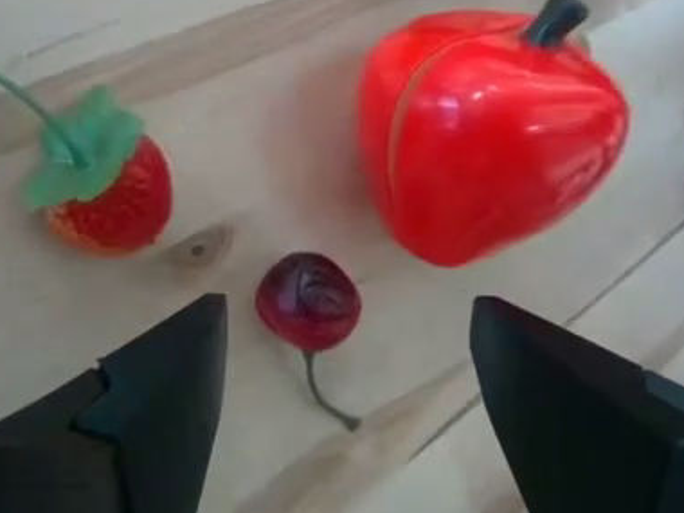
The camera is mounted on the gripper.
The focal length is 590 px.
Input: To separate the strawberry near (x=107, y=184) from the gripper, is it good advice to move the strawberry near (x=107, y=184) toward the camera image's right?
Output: no
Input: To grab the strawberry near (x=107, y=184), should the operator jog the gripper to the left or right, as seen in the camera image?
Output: left
